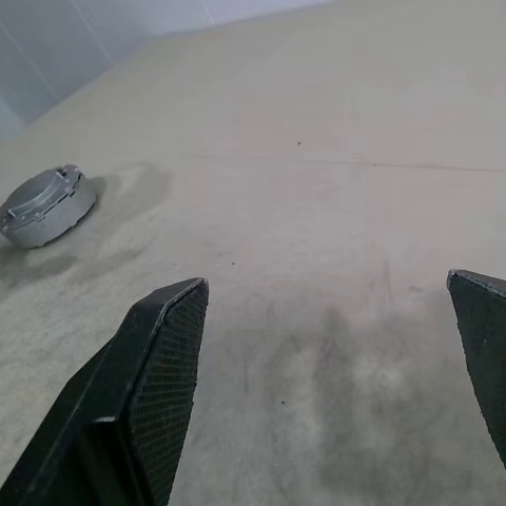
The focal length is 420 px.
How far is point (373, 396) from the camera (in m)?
0.158
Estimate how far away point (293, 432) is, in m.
0.157
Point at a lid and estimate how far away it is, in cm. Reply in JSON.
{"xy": [45, 206], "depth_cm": 32.4}
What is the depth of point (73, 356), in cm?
23.4
